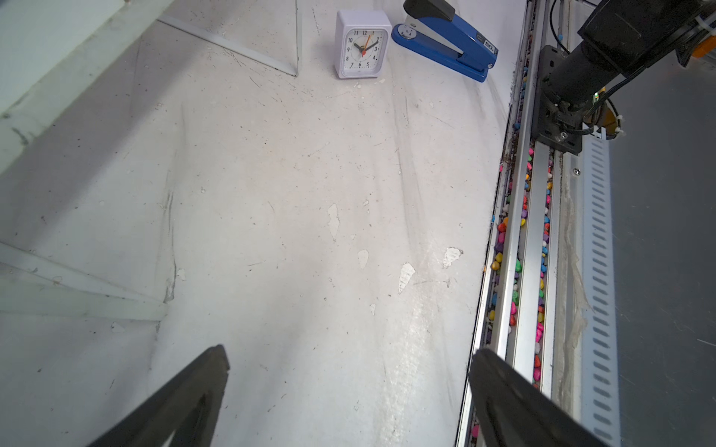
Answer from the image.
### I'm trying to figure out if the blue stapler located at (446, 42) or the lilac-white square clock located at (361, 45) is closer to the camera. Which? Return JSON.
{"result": "lilac-white square clock"}

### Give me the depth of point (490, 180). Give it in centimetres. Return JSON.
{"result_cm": 32}

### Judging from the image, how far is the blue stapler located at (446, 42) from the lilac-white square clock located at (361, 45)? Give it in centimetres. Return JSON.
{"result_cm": 15}

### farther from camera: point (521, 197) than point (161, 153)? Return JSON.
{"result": true}

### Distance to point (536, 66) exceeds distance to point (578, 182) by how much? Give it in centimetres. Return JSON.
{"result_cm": 7}

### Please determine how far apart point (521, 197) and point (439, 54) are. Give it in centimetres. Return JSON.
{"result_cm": 23}

